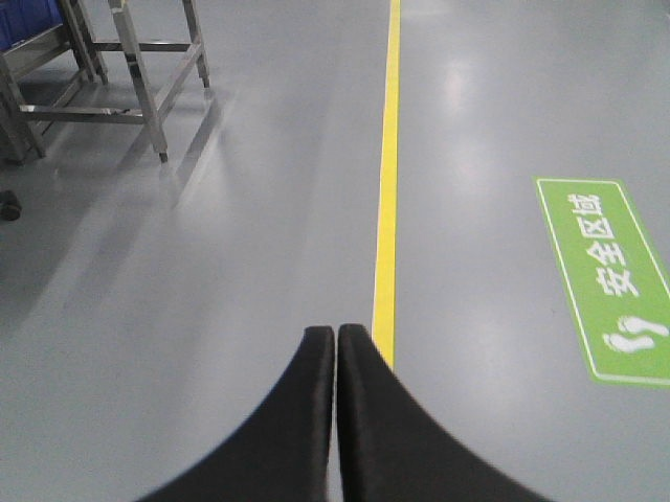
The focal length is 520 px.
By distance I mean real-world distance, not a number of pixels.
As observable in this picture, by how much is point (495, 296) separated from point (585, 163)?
775mm

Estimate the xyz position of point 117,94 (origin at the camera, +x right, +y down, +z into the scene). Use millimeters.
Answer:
(-967, -623, 2320)

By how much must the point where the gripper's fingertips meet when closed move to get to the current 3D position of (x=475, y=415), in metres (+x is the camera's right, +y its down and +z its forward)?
(0.316, 0.379, 1.046)

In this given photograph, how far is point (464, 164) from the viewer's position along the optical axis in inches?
73.66

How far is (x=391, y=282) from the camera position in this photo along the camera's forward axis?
145.8cm

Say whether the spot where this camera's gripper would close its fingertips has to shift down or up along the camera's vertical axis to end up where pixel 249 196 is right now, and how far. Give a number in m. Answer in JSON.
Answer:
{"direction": "up", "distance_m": 0.159}

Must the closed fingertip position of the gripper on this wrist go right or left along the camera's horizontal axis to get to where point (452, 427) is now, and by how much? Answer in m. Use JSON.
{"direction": "right", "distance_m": 0.260}

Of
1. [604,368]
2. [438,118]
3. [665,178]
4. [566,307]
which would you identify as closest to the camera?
[604,368]

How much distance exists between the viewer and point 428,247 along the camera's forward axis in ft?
5.120

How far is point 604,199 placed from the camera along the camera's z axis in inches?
67.91

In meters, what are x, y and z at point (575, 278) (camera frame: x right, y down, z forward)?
(0.678, 0.126, 1.467)

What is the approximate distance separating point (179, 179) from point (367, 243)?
2.400 feet

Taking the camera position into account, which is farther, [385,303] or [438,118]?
[438,118]

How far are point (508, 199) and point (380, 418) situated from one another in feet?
5.742

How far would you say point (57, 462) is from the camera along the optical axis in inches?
43.40

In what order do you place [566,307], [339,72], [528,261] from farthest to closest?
[339,72]
[528,261]
[566,307]

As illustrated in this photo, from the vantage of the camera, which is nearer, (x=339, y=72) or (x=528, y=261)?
(x=528, y=261)

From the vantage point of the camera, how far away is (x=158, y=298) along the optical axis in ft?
4.698

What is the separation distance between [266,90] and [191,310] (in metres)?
1.236

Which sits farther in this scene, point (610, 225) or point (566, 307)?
point (610, 225)

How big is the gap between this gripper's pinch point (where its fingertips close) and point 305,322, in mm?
1259

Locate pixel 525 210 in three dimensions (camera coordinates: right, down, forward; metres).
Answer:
(0.616, -0.076, 1.682)

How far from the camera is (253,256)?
1541 mm

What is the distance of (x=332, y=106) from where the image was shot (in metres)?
2.191

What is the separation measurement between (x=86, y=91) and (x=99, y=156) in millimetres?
581

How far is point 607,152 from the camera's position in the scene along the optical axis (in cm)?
192.3

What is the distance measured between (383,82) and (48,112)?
1354mm
